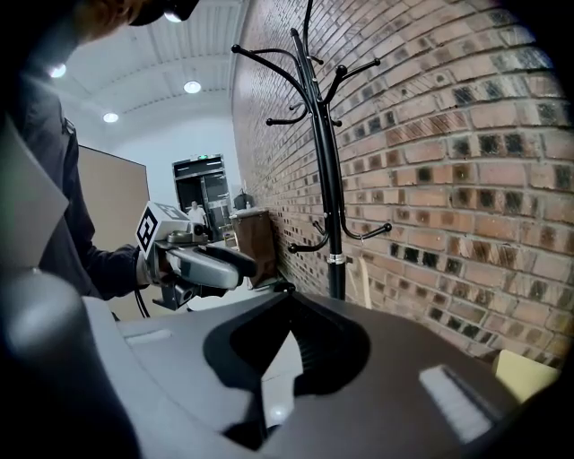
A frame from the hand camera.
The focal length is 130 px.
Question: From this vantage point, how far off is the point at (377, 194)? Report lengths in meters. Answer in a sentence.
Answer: From where the picture was taken, the point at (377, 194) is about 0.413 meters away.

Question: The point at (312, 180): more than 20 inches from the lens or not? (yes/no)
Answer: yes

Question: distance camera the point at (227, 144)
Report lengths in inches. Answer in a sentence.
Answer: In this image, the depth of the point at (227, 144) is roughly 156.4 inches.

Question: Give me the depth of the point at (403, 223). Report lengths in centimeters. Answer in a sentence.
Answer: The point at (403, 223) lies at roughly 34.8 centimeters from the camera.

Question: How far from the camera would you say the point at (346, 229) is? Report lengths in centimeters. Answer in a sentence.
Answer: From the lens, the point at (346, 229) is about 32.6 centimeters away.

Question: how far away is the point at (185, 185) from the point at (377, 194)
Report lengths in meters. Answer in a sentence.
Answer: As the crow flies, the point at (377, 194) to the point at (185, 185) is 5.303 meters.

